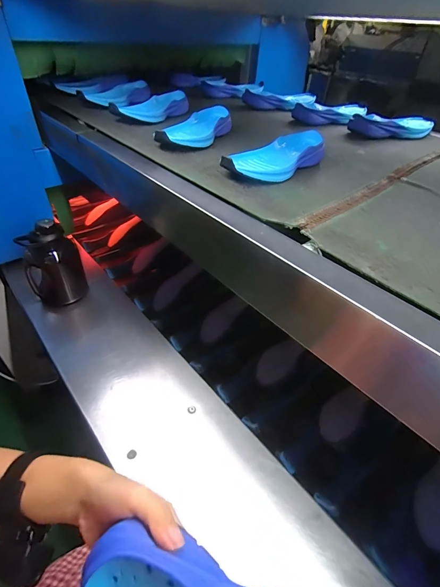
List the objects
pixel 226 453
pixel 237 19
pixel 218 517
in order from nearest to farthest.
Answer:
pixel 218 517 → pixel 226 453 → pixel 237 19

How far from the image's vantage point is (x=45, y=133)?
0.796m

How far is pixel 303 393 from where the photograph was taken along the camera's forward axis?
27.15 inches

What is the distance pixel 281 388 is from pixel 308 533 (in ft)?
0.885

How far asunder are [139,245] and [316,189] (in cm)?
78.6

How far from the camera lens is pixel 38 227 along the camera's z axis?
0.724m

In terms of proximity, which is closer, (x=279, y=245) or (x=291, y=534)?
(x=279, y=245)

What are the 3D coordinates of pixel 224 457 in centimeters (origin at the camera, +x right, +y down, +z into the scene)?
(0.8, 30.7, 58.0)

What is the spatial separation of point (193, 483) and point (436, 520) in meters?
0.433

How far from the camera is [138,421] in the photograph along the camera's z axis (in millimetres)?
628

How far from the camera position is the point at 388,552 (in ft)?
1.779

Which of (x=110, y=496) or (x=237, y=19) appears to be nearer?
(x=110, y=496)

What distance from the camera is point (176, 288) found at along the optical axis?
94.2 cm

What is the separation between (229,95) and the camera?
99.8 cm

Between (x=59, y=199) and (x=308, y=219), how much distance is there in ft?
2.979

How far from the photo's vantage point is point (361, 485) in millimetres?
591

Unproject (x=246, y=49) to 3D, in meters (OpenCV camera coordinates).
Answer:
(0.092, -0.861, 1.060)

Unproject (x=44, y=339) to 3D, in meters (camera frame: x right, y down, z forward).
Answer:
(-0.455, 0.119, 0.786)

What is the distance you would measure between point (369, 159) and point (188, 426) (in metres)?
0.649

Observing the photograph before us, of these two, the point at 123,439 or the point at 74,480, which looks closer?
the point at 74,480

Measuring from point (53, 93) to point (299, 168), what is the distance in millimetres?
870

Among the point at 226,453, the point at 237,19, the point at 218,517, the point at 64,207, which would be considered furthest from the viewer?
the point at 64,207

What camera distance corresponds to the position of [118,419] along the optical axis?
0.632 metres
